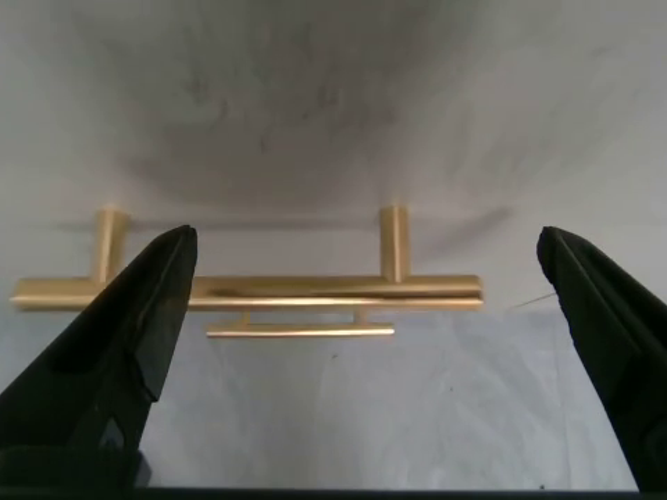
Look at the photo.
Question: depth from camera for pixel column 559, row 475
Tell me briefly.
Answer: 51.7cm from the camera.

Question: depth from camera for pixel column 455, row 402
Tell me briefly.
Answer: 53.4cm from the camera.

Question: depth from camera for pixel column 406, row 474
Tell me briefly.
Answer: 51.6cm from the camera.

Question: depth from camera for pixel column 241, row 393
Tell me briefly.
Answer: 53.3cm from the camera.

Question: depth from camera for pixel column 381, row 477
Tell me briefly.
Answer: 51.5cm from the camera.

Question: depth from camera for pixel column 466, row 365
Tell me briefly.
Answer: 54.3cm from the camera.

Question: Tell me how far it is between pixel column 241, row 393 and pixel column 544, row 457. Tell me briefly.
Answer: About 35.9cm, straight-line.

Question: How far back from the lens is pixel column 544, row 457? Answer in a sentence.
Answer: The camera is 52.2cm from pixel column 544, row 457.

